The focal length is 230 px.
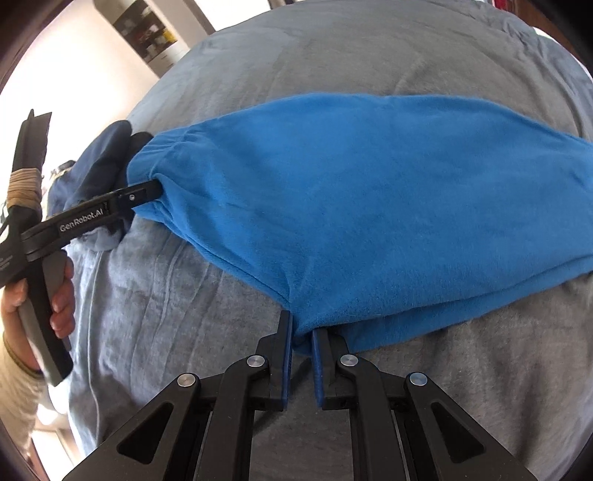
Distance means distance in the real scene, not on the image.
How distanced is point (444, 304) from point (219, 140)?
8.58 inches

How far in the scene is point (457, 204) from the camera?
0.110 metres

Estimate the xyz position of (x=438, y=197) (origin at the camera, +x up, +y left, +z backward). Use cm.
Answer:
(3.5, -8.3, -11.6)

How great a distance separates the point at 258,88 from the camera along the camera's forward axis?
238 mm

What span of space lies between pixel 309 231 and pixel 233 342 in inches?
3.28

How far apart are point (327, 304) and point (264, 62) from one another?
386 mm

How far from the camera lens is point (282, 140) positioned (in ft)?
0.548

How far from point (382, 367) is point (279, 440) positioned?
7.4 cm

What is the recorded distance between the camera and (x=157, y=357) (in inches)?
5.85

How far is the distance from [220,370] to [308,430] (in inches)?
2.65

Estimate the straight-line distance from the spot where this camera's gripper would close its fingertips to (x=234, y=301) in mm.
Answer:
47

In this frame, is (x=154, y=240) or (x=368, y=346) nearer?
(x=368, y=346)

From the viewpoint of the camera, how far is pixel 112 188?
21.3 cm

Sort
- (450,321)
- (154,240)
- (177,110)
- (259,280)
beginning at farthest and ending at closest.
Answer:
(177,110)
(154,240)
(259,280)
(450,321)

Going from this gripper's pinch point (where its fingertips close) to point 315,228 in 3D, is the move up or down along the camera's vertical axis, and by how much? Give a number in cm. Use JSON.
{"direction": "up", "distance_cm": 5.2}

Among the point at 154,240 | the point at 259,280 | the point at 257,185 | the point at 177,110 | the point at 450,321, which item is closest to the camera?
the point at 450,321

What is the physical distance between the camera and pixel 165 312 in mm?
163

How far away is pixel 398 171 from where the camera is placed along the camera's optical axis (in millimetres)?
128

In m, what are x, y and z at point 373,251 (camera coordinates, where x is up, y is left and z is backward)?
(0.002, -0.038, -0.114)

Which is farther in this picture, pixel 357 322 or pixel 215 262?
pixel 215 262

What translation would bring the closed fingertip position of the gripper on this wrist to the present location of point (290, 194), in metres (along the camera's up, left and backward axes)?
(0.076, 0.007, -0.015)

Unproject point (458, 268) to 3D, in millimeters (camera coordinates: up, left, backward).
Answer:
(-7, -80, -96)

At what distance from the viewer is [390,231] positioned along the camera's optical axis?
0.381 ft

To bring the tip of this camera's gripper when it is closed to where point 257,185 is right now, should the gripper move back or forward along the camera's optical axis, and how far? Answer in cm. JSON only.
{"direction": "forward", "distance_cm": 2.5}

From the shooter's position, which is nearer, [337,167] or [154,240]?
[337,167]

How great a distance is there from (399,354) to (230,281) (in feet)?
0.378

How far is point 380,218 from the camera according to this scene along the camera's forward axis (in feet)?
0.396
